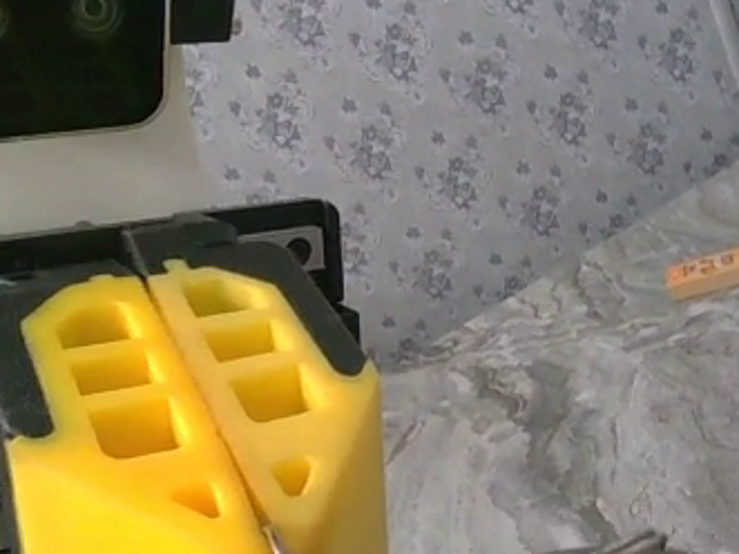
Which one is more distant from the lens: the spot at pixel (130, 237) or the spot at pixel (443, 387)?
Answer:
The spot at pixel (443, 387).
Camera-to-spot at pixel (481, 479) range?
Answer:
0.582 m.
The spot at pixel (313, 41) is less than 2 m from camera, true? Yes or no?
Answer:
Yes.
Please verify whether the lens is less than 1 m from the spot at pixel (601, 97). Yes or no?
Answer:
Yes.
